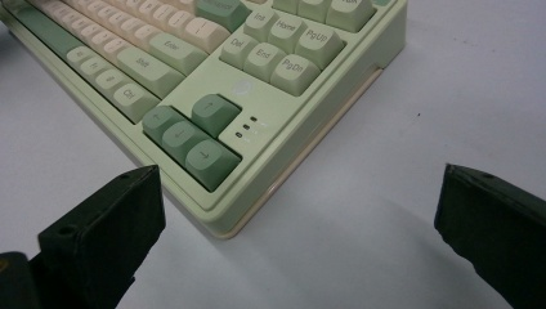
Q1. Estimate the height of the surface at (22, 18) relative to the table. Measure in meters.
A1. 0.026

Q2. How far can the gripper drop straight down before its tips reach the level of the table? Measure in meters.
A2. 0.021

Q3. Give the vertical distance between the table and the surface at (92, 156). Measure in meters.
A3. 0.000

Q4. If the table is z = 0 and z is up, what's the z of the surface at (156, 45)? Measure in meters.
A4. 0.030

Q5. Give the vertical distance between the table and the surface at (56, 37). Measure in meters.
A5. 0.027

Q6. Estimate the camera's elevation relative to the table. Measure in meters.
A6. 0.119

